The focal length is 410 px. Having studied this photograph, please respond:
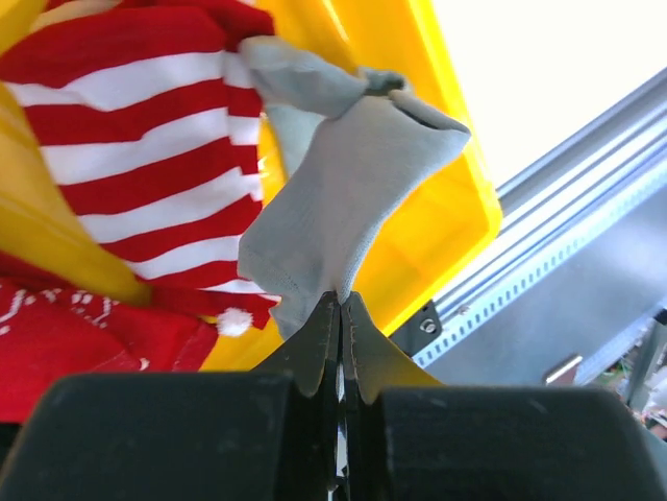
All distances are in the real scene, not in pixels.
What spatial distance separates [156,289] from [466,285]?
28.3cm

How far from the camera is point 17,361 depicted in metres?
0.18

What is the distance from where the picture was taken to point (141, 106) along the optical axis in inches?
6.28

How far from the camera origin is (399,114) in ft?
0.46

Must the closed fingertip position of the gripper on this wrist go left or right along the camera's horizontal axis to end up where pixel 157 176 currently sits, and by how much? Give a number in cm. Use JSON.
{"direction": "left", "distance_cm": 8.0}

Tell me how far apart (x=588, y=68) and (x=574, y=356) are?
0.50 metres

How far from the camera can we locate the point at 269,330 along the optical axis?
11.73 inches

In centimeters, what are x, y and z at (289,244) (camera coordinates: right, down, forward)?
(-2.0, -0.3, 16.3)

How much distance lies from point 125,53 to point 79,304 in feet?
0.40

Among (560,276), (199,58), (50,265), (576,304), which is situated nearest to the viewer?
(199,58)

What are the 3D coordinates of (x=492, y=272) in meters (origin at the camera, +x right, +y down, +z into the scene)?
(0.154, 0.022, 0.406)

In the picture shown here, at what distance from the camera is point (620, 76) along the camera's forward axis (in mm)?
344

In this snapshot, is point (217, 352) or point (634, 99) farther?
point (634, 99)

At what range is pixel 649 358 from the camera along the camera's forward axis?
33.60 inches

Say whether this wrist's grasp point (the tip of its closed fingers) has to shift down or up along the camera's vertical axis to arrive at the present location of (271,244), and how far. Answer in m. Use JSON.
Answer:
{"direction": "up", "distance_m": 0.022}

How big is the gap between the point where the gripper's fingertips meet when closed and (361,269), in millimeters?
144

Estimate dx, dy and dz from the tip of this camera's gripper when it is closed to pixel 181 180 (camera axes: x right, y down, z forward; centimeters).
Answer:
(-7.2, -5.1, 3.5)

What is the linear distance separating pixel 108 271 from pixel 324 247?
133 mm

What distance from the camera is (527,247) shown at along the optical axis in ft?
1.36

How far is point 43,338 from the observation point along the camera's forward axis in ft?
0.59

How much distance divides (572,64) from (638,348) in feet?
2.53

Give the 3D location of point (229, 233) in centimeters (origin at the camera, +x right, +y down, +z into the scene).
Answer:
(-5.4, -0.9, 20.0)

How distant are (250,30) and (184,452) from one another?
0.17 m

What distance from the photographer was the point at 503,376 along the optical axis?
0.56 m

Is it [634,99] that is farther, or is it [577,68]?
[634,99]

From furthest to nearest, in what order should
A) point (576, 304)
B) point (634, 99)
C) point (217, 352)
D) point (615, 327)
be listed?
point (615, 327) > point (576, 304) > point (634, 99) > point (217, 352)
